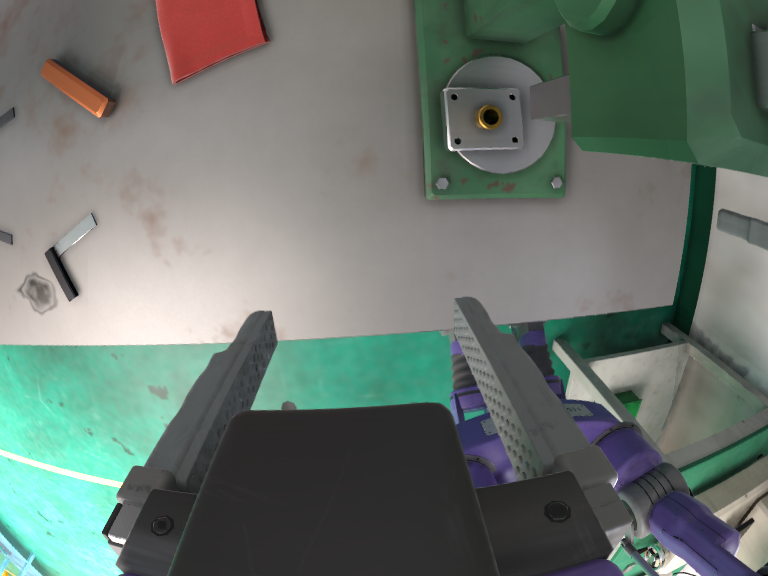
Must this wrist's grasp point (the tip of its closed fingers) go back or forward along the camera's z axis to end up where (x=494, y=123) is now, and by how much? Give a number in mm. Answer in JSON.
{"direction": "forward", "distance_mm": 182}

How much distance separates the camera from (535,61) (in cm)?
36.2

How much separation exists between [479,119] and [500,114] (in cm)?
2.3

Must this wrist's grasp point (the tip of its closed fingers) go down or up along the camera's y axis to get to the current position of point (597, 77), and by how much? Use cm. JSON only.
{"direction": "up", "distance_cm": 11.3}

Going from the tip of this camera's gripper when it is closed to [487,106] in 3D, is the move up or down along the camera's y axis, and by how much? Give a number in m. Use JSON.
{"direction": "up", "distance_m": 0.197}

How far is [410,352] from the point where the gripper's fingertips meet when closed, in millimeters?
1315

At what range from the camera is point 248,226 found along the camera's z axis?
0.443 meters

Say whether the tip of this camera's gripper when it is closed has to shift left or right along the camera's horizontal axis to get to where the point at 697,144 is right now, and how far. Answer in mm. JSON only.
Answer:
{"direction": "right", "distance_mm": 117}

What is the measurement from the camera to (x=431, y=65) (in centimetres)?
36.4

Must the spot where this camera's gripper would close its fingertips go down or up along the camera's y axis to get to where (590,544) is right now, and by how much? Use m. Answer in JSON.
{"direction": "down", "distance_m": 0.025}

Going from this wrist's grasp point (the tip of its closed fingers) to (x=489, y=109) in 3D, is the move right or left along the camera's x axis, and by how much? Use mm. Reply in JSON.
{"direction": "right", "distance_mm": 116}

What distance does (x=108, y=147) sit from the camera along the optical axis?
1.281 feet

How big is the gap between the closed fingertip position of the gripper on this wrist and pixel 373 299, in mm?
317

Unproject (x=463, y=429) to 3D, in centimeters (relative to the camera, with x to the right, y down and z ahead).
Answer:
(15.7, 27.9, 69.8)

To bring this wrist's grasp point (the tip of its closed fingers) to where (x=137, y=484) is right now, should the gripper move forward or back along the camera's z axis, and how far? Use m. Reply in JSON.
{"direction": "back", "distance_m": 0.103}

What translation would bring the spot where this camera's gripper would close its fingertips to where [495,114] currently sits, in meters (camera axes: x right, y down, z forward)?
(0.124, -0.193, 0.180)

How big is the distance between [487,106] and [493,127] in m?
0.022

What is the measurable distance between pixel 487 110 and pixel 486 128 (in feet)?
0.076

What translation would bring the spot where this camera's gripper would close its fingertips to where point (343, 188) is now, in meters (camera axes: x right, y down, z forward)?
(-0.039, -0.132, 0.265)

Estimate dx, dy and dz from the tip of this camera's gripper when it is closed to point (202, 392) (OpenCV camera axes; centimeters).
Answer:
(-4.7, 1.7, -6.4)
